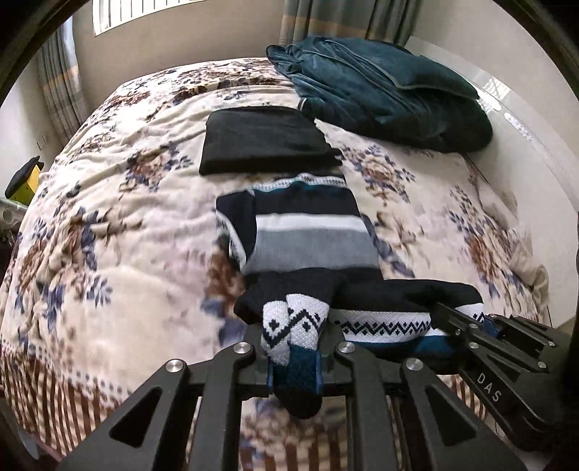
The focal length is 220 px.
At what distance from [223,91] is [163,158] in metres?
0.407

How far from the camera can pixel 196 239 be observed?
1.043 ft

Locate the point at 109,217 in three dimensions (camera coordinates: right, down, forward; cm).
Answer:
(-33.1, -5.7, 30.1)

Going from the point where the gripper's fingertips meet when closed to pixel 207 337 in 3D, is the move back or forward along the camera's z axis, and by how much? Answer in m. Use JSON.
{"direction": "forward", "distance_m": 0.114}

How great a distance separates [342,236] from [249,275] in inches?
5.78

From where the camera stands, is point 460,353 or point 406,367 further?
point 460,353

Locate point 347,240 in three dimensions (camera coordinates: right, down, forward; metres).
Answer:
(0.083, -0.013, 0.323)

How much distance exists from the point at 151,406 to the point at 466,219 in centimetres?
71.3

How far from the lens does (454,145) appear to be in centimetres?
66.3

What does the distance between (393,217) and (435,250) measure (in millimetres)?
122

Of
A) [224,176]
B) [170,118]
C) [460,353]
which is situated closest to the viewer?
[460,353]

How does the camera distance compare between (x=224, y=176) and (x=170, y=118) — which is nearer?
(x=224, y=176)

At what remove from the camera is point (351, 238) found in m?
0.326

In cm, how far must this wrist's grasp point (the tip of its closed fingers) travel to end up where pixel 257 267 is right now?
15.0

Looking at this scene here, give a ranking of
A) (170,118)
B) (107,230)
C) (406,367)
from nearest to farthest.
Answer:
(406,367), (107,230), (170,118)

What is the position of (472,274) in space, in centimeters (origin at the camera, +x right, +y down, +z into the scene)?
(42.4, 6.0, 39.1)

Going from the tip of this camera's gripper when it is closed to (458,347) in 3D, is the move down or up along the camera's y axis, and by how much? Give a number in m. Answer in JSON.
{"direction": "down", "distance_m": 0.027}

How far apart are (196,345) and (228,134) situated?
0.393 meters

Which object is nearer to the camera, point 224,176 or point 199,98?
point 224,176

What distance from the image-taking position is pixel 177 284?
0.275 m

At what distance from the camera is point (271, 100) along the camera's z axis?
0.597 m

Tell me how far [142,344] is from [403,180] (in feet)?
2.032

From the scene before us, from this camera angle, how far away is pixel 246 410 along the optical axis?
8.11 inches

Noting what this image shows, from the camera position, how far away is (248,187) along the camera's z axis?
39.2cm

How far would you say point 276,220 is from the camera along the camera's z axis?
0.318 metres

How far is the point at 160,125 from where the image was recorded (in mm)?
480

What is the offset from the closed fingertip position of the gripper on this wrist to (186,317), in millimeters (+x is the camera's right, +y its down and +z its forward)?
(-135, 53, 123)
